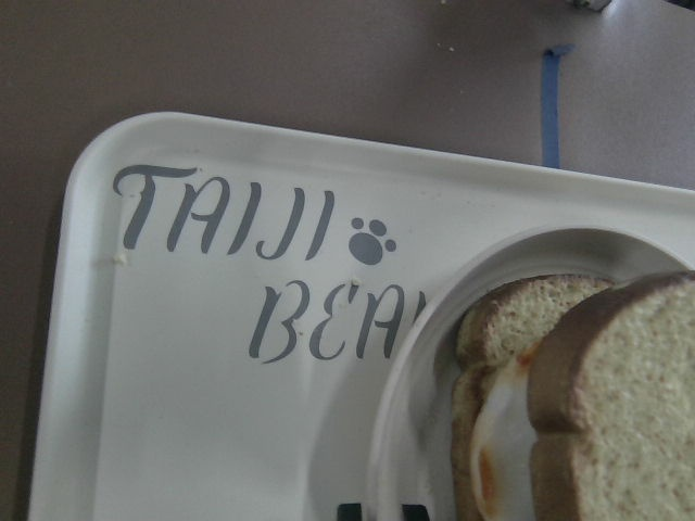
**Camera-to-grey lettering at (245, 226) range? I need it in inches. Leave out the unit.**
7.5

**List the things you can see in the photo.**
Tray, sandwich, round dish, blue tape, table

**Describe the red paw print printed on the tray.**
The paw print on the tray is grey, not red, with a large pad and small toe marks.

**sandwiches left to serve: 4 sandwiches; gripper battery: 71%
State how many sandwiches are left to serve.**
4 sandwiches

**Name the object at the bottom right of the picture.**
It is a sandwich made with sliced bread.

